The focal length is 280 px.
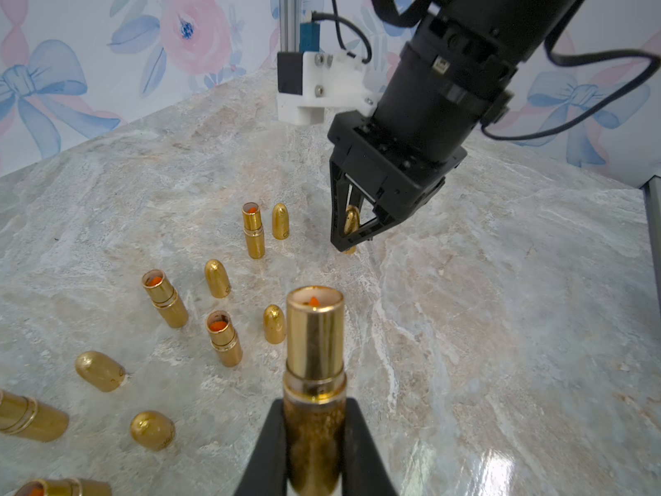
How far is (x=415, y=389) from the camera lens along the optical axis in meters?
0.230

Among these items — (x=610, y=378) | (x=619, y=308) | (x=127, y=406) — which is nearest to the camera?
(x=127, y=406)

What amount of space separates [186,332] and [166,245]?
0.104 meters

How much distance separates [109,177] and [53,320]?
0.191 metres

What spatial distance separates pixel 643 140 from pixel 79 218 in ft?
2.566

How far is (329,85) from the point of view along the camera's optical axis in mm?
204

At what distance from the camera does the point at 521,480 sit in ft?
0.659

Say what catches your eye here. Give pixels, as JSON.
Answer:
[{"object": "open lipstick tube", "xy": [315, 335]}]

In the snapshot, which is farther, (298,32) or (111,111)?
(298,32)

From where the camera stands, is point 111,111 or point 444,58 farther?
point 111,111

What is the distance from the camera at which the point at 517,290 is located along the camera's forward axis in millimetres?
304

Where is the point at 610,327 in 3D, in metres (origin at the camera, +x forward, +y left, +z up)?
(0.288, -0.274, -0.073)

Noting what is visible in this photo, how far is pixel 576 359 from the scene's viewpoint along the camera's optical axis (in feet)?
0.862

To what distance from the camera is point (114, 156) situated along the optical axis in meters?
0.374

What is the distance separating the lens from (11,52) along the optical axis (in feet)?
1.016

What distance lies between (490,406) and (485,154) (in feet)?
1.215

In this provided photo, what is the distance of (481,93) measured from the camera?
5.92 inches

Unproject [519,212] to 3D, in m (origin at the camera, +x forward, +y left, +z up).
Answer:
(0.384, -0.249, 0.044)
